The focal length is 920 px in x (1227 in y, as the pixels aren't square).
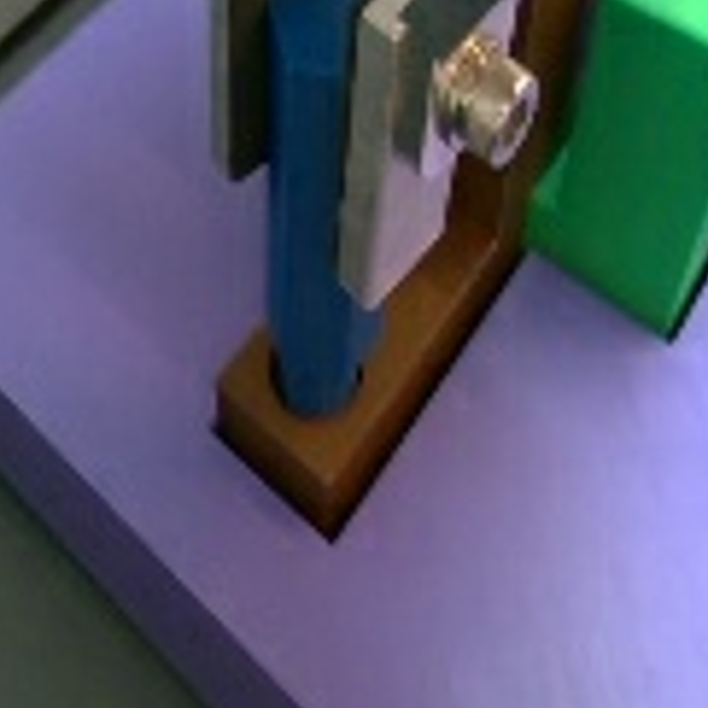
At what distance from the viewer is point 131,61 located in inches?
9.71

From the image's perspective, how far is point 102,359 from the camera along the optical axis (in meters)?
0.200

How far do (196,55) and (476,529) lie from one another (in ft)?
0.419

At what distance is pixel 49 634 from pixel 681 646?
148mm

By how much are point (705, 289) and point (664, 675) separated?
0.072m

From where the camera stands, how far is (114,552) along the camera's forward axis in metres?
0.201

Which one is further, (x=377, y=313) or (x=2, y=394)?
(x=2, y=394)

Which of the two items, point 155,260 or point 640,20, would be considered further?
point 155,260

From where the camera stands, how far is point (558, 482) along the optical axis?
0.189 m

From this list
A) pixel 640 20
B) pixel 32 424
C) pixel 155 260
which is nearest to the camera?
pixel 640 20

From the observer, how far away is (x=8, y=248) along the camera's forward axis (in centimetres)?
21.5

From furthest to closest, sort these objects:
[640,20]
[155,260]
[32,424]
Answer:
1. [155,260]
2. [32,424]
3. [640,20]

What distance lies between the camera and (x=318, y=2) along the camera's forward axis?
0.464ft

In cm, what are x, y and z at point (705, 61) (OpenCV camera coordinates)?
(6.1, -3.9, 16.8)

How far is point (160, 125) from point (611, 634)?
0.467 ft

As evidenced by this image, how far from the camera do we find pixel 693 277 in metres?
0.206

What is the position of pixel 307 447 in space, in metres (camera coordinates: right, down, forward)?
(-0.009, 0.014, 0.178)

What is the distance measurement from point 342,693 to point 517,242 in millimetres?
88

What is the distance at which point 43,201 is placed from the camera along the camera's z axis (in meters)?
0.222

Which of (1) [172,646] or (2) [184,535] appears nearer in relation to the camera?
(2) [184,535]

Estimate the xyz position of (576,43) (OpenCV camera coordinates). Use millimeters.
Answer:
(44, -46, 188)

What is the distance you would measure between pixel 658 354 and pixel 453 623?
6.7cm

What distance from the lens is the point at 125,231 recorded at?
0.218 metres
